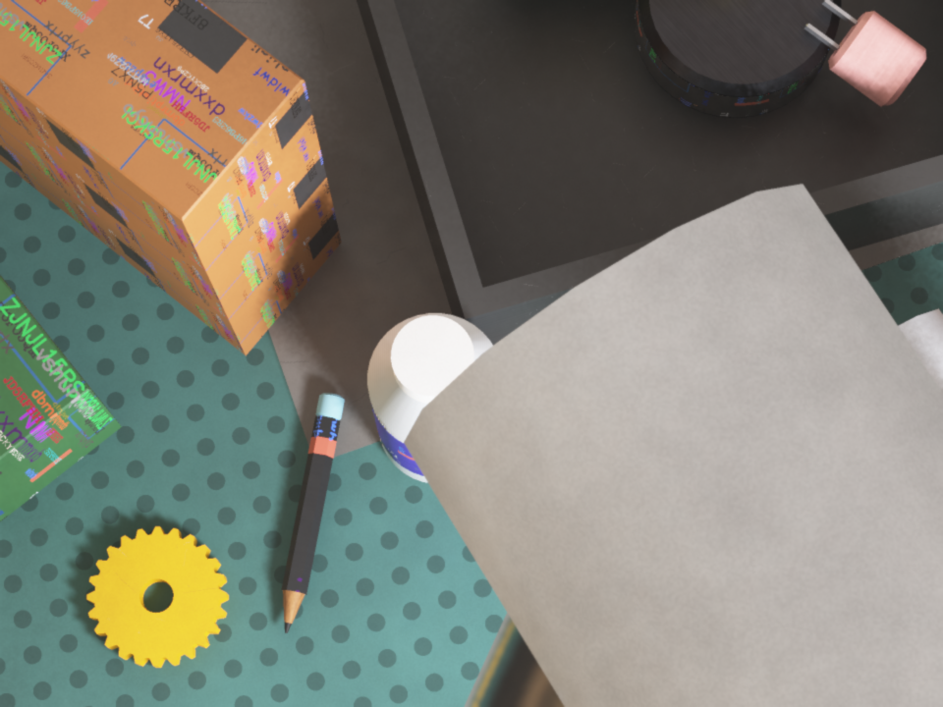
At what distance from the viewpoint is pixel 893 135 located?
942 millimetres

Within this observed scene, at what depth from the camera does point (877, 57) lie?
0.902 metres

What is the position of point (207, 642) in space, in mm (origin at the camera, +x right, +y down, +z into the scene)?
(-107, 117, 894)

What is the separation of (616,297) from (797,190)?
0.178 ft

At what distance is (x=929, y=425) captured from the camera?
43.3 cm

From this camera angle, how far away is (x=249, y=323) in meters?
0.893

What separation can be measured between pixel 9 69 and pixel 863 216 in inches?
13.57

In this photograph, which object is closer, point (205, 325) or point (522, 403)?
point (522, 403)

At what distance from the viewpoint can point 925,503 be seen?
42.0 cm

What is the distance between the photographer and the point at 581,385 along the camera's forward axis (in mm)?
422

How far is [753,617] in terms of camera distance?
0.410m

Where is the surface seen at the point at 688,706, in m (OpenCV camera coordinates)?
(0.041, 0.067, 0.417)

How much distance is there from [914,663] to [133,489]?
0.554 m

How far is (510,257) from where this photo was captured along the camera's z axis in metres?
0.931

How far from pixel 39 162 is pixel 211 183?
150 millimetres

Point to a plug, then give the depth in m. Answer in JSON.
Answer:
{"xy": [873, 55], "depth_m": 0.902}

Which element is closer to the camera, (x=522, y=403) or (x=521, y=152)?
(x=522, y=403)

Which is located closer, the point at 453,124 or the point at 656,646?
the point at 656,646
